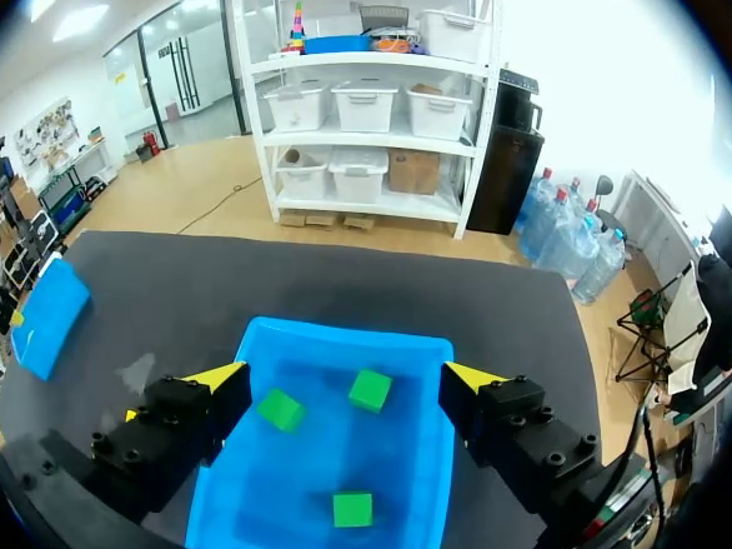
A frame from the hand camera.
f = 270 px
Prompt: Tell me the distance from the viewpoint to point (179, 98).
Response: approximately 223.9 cm

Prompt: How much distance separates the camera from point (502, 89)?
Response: approximately 100.8 cm

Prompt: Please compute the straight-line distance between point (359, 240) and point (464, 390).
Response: approximately 139.5 cm

